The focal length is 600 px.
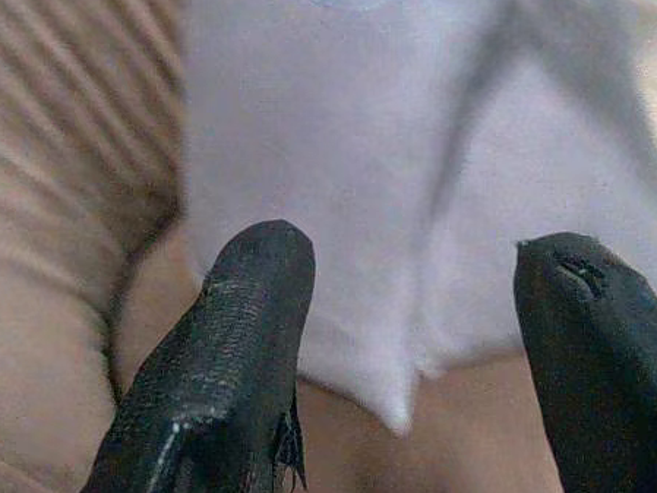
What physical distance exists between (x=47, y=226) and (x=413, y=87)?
0.349m

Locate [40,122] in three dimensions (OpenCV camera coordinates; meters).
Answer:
(-0.251, -0.109, 0.530)

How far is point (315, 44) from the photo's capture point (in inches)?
13.98

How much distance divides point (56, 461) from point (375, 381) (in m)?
0.227

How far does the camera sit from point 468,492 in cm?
49.7

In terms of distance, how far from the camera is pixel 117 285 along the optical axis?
62.2 centimetres

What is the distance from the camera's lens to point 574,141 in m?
0.428

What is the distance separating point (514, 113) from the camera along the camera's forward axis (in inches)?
16.56

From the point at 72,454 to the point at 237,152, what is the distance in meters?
0.244

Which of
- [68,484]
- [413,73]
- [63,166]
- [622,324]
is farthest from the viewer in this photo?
[63,166]

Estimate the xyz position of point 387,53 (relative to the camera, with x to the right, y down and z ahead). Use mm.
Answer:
(34, -112, 341)

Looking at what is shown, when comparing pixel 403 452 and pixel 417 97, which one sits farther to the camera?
pixel 403 452

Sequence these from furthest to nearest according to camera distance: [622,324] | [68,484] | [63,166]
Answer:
1. [63,166]
2. [68,484]
3. [622,324]

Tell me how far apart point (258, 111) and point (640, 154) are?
0.939 ft

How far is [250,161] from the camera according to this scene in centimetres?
41.4

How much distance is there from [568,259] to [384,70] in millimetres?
281

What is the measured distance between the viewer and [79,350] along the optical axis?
1.688ft

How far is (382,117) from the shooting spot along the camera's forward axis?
357 mm

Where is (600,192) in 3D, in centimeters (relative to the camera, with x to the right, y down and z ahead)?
(20.6, -4.1, 44.0)

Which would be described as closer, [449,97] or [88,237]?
[449,97]

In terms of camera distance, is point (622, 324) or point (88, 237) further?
point (88, 237)

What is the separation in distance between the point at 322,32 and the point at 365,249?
14.2cm

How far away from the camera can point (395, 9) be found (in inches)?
12.98
